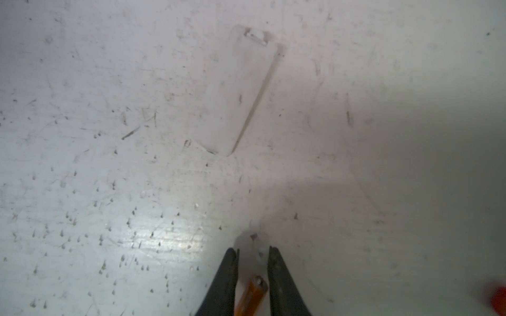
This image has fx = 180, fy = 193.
How far laterally do the gripper fingers have to travel to be aligned with the orange battery @ x=253, y=294 in metres?
0.002 metres to the right

In this camera frame, is the orange battery @ x=253, y=294 above or below where the gripper is pointing, i.e. should it move up or down?
down

